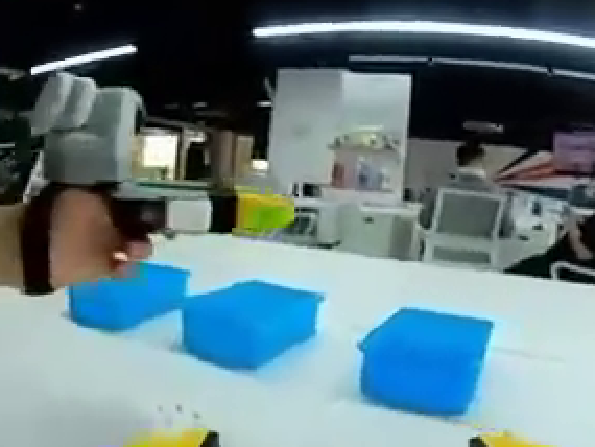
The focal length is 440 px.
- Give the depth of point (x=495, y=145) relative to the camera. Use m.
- Looks like 4.71 m.
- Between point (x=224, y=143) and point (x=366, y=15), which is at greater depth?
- My answer is point (x=224, y=143).
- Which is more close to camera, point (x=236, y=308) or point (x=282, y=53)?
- Should be point (x=236, y=308).
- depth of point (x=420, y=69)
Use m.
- Approximately 4.80 m.
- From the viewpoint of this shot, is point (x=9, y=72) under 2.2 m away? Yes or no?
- no
